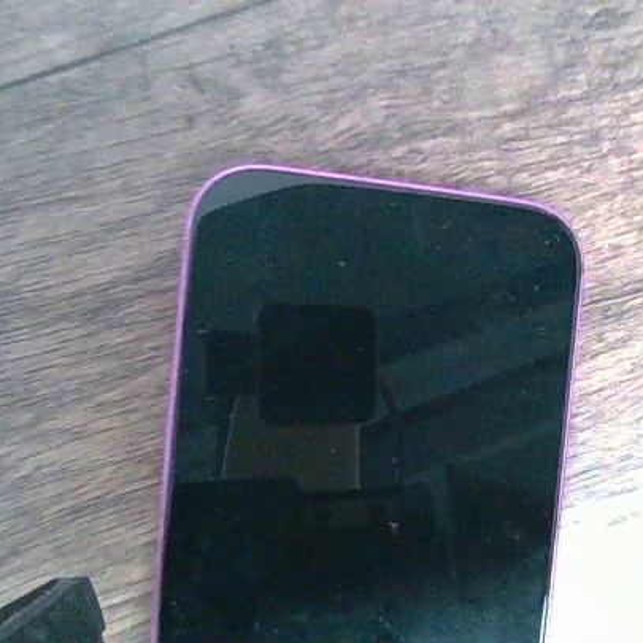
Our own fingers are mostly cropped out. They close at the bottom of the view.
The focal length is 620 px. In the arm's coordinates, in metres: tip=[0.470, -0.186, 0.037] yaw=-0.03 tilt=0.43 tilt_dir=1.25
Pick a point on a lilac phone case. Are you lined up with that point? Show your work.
Lilac phone case: at (246, 167)
Where the gripper would land: (376, 574)
Gap right in the picture ≈ -0.022 m
Gap up in the picture ≈ 0.071 m
Picture right, in the arm's axes = (cos(yaw), sin(yaw)) = (cos(-0.03), sin(-0.03)) = (1.000, -0.030)
Picture up, in the arm's axes = (-sin(yaw), cos(yaw)) = (0.030, 1.000)
Move = gap right · picture right + gap up · picture up = -0.022 · (1.000, -0.030) + 0.071 · (0.030, 1.000) = (-0.020, 0.072) m
Target = tip + move = (0.470, -0.186) + (-0.020, 0.072) = (0.450, -0.114) m
Length of the move = √((-0.020)² + 0.072²) = 0.075 m
Lined up (within 0.02 m)? 0.075 ≥ 0.02, so no
